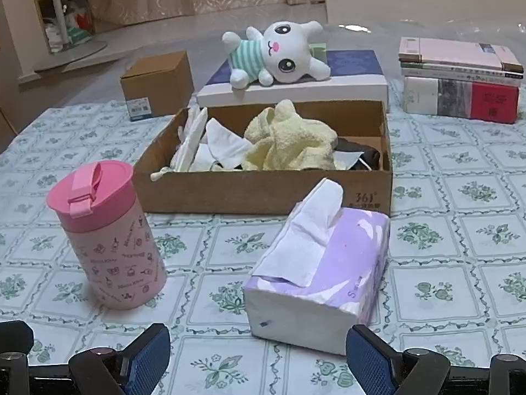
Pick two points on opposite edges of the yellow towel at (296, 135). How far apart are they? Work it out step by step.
Real size ≈ 12.0 cm
Endpoints: (244, 135), (336, 135)
Size in pixels = 336 - 244 = 92 px
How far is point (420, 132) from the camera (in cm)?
62.4
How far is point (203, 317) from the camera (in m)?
0.394
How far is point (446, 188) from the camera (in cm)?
50.3
